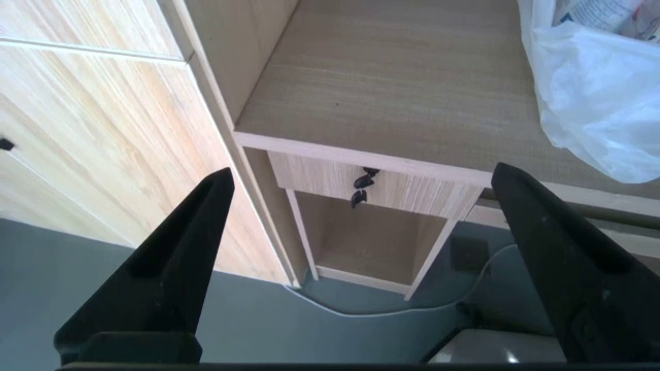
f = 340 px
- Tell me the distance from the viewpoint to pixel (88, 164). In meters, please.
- The z-distance from the camera to pixel (88, 164) is 0.569 m.
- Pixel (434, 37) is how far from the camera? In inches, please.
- Seen from the camera, pixel (434, 37) lies at a depth of 20.3 in.
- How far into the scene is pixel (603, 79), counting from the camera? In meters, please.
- Along the camera's viewing axis, pixel (603, 79) is 0.331 m out.
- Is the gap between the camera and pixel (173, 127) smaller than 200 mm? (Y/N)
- N
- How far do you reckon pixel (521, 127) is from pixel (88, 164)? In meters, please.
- From pixel (521, 127) to pixel (88, 164) it is 0.666 m.
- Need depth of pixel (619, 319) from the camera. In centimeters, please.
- Measured from the camera, pixel (619, 319) is 7.3 cm away.
